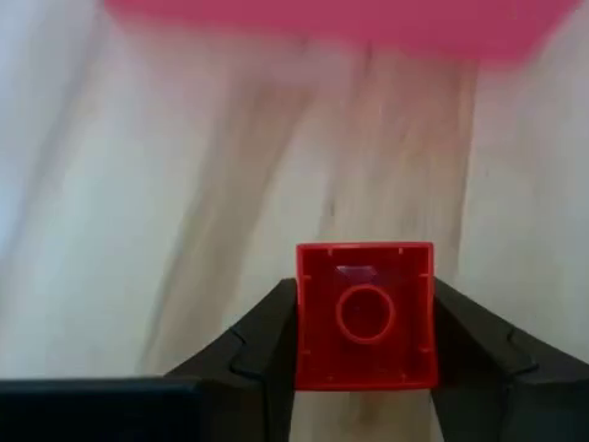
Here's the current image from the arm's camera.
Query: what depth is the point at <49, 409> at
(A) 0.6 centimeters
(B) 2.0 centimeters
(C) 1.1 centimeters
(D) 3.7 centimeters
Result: D
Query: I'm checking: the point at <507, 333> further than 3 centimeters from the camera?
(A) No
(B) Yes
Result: B
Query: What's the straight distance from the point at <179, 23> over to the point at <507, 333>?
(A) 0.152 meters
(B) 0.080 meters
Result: A
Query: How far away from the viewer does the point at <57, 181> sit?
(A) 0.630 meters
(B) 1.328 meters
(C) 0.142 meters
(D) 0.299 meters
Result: C
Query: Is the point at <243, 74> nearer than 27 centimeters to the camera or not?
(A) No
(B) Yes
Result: B
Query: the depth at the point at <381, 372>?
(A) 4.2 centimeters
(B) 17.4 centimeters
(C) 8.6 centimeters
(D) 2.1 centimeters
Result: C
